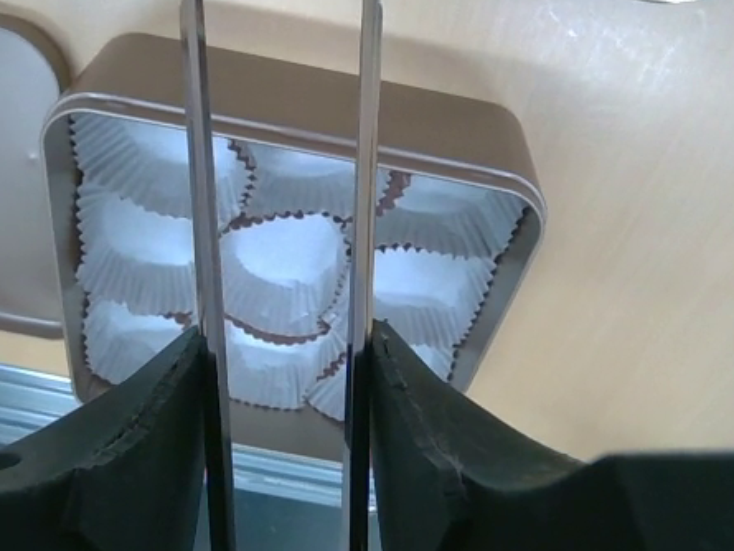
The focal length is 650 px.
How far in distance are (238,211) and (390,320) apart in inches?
3.80

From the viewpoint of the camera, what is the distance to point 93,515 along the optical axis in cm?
6.2

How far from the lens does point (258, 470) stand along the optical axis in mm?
457

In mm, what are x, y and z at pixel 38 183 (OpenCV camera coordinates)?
(-155, -43, 295)

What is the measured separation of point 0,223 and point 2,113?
6.7cm

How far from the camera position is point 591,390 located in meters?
0.384

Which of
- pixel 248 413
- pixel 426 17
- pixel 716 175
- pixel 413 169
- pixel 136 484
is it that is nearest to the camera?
pixel 136 484

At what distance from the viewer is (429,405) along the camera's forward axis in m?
0.095

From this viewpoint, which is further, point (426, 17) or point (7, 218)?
point (7, 218)

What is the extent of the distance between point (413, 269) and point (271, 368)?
0.091 meters

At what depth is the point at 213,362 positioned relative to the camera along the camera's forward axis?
0.132 metres

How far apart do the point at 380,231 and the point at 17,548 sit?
0.236 metres

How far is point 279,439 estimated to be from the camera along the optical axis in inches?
13.55

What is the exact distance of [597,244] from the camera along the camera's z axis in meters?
0.312

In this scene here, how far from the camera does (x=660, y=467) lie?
1.38 inches

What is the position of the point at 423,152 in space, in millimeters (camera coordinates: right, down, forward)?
(19, -42, 225)

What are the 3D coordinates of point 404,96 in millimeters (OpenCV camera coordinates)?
(14, -70, 253)

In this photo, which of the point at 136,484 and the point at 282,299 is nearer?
the point at 136,484

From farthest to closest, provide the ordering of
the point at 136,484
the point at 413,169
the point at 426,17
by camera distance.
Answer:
1. the point at 426,17
2. the point at 413,169
3. the point at 136,484

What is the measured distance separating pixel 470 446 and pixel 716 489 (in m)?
0.047

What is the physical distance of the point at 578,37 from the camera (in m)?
0.246

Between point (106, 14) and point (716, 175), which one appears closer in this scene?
point (106, 14)

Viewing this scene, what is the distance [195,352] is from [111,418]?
1.26 inches
